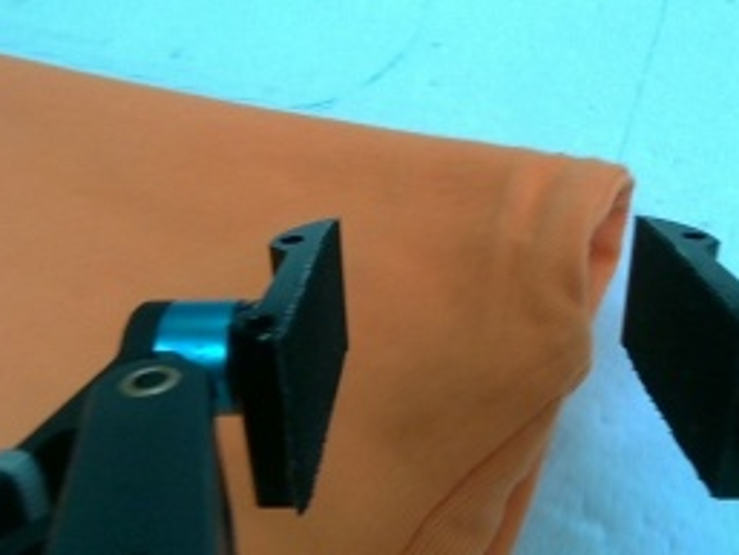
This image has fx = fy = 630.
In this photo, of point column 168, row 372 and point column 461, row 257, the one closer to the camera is point column 168, row 372.
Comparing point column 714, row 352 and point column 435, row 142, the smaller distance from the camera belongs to point column 714, row 352.
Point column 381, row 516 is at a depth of 11 centimeters.
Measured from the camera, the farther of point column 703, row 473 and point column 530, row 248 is point column 530, row 248.
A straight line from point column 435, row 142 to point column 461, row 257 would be 4 centimeters long.
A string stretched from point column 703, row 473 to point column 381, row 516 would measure 6 centimeters.
